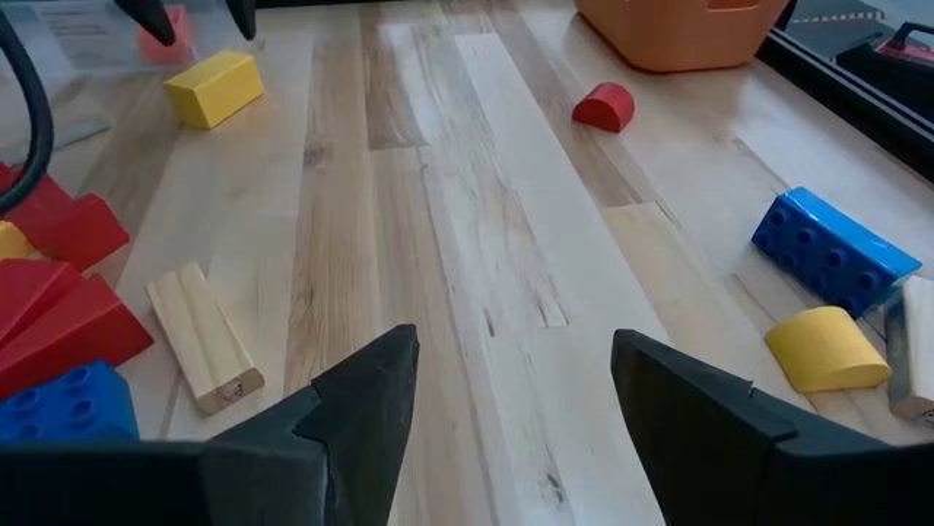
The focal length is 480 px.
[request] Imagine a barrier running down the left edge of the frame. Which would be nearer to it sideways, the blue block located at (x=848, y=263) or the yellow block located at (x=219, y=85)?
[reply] the yellow block
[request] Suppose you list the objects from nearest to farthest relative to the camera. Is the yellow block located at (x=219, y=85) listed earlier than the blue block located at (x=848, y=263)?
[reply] no
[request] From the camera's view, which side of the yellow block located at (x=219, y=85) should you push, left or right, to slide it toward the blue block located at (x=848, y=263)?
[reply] left
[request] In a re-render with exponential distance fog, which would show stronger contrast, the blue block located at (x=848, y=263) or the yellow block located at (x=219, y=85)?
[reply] the blue block
